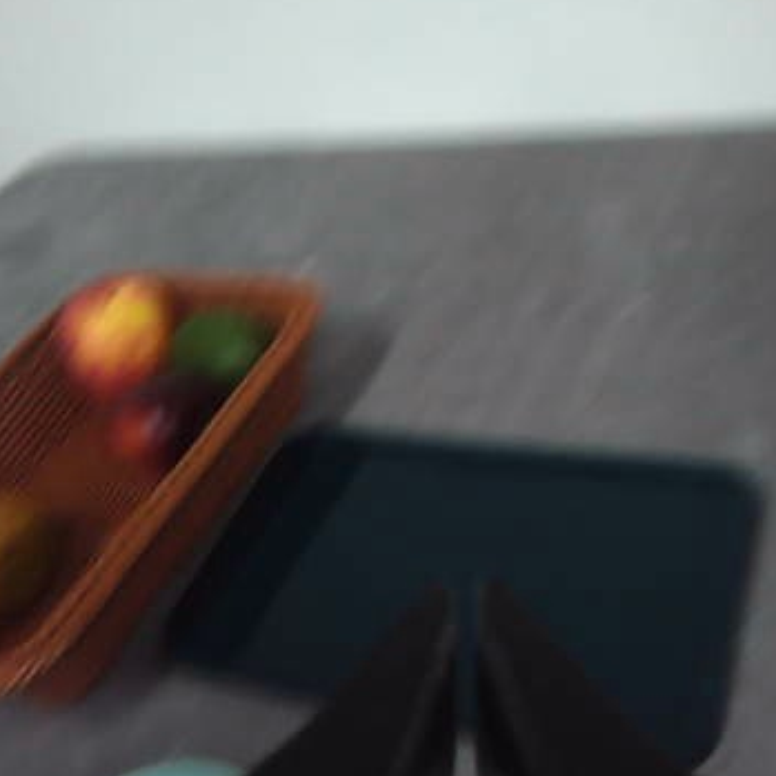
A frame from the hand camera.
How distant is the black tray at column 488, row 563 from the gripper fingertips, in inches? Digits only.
14.2
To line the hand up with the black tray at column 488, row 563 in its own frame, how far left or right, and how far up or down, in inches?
right by 0.5, down by 7.3
